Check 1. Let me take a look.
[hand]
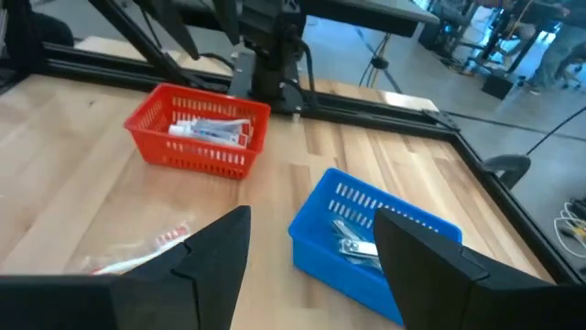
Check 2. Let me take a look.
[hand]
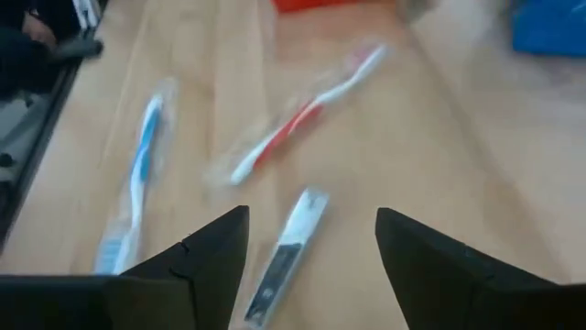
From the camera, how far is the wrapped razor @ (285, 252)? 16.2 cm
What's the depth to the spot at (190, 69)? 28.1 cm
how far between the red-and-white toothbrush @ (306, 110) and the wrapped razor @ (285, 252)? 10.7 cm
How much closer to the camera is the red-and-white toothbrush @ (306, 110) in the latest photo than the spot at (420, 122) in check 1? 36.2 cm
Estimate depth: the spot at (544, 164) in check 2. 18.0 cm
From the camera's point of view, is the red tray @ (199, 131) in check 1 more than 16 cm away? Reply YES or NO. YES
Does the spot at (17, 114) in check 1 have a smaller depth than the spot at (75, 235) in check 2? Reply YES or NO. NO
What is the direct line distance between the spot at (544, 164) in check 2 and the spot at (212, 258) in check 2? 20.7 cm
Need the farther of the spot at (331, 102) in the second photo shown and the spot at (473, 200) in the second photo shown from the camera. The spot at (331, 102) in the second photo shown
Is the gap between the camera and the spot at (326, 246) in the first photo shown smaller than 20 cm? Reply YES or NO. NO
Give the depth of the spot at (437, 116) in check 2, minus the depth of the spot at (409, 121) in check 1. -35.1 cm
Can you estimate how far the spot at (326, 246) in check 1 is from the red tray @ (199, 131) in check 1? 21.6 cm
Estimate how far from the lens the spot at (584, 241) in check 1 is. 168.1 cm
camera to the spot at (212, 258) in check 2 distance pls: 7.0 cm
